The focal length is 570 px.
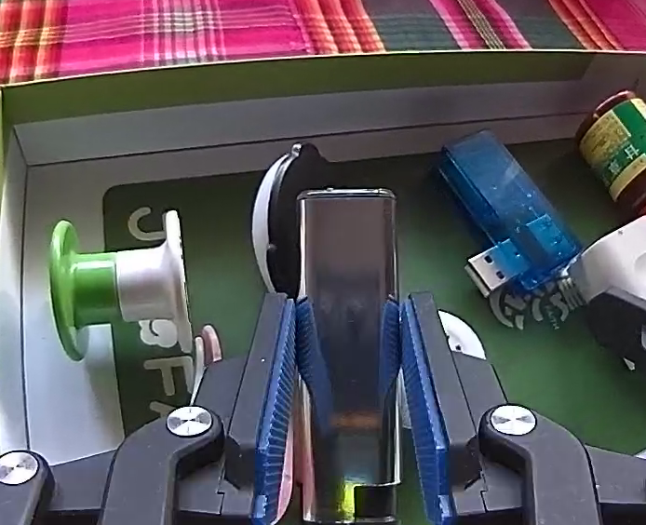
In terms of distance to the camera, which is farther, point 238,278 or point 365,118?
point 365,118

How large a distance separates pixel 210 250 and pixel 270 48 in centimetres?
9.3

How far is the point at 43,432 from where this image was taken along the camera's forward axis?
127mm

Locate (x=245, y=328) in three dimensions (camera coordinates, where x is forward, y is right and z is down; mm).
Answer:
(152, -21, 18)

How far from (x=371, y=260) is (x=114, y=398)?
0.073m

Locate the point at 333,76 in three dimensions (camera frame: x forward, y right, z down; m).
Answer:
(0.165, 0.003, -0.055)

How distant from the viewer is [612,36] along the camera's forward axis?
262 millimetres

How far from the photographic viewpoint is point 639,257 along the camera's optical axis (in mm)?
157

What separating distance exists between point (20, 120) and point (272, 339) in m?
0.104

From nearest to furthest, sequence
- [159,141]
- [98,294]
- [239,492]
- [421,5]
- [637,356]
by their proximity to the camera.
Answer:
[239,492] → [98,294] → [637,356] → [159,141] → [421,5]

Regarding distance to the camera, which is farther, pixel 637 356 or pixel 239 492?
pixel 637 356

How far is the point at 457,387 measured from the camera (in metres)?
0.090

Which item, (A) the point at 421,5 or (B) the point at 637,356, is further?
(A) the point at 421,5

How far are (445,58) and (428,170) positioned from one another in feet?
0.126

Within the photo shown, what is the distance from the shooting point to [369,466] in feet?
0.379

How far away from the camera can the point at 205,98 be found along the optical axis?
159 millimetres

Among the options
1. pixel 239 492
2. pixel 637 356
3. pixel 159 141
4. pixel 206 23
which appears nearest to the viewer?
pixel 239 492

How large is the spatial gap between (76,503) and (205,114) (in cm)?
12.2

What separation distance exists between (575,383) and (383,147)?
9.8 cm

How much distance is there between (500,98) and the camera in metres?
0.190

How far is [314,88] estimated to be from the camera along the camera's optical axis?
0.548 feet

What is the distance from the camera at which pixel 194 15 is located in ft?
0.700

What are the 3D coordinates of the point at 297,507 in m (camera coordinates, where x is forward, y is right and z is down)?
(0.129, -0.006, 0.059)
